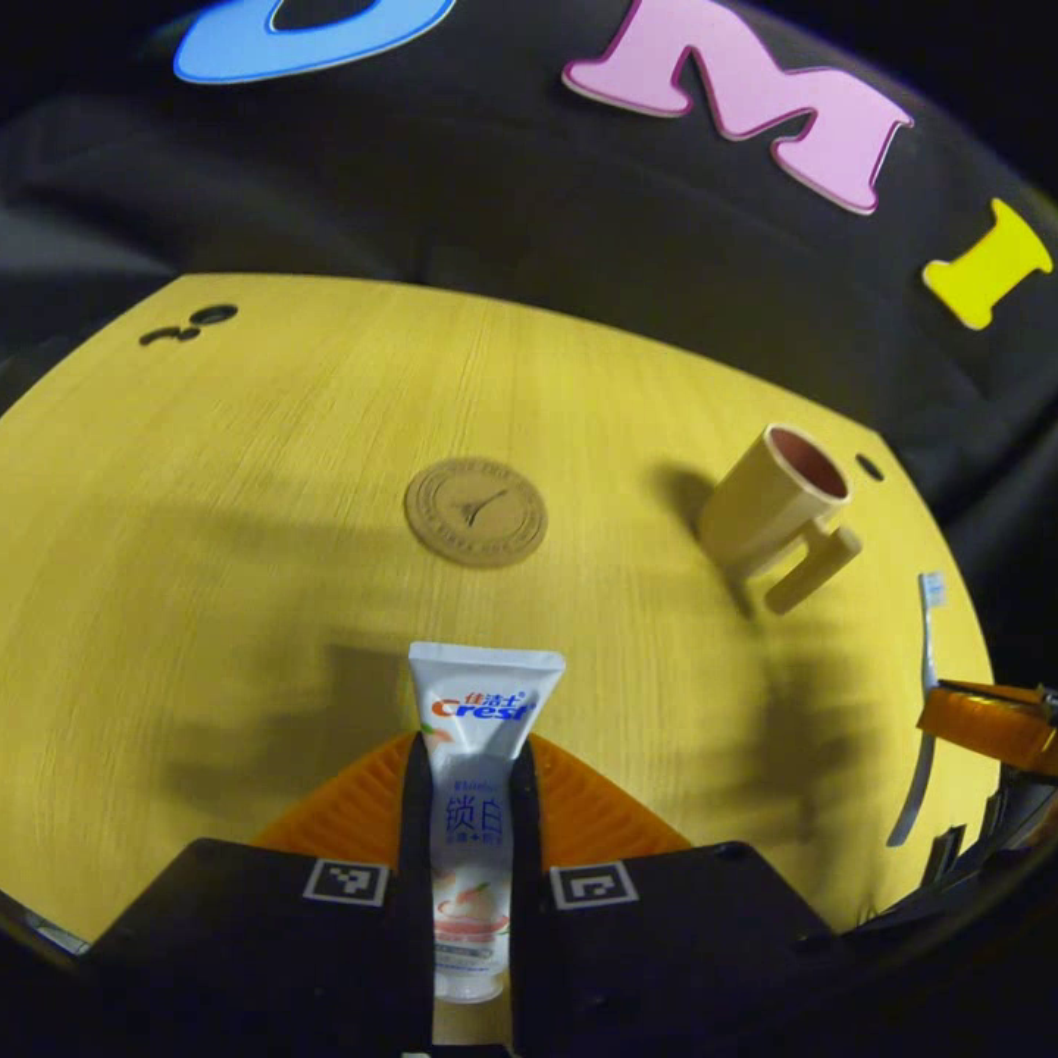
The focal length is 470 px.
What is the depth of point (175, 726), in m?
0.176
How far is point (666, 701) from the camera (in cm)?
23.8
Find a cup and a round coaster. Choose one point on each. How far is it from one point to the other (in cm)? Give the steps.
Cup: at (782, 494), depth ≈ 24.4 cm
Round coaster: at (475, 504), depth ≈ 30.1 cm
Offset in the image plane ≈ 18.8 cm
Depth offset = 30.1 - 24.4 = 5.7 cm
Total distance = √(offset in the image plane² + depth offset²) = √(18.8² + 5.7²) = 19.6 cm
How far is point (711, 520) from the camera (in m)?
0.312
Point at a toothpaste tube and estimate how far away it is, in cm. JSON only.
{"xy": [482, 688], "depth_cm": 12.9}
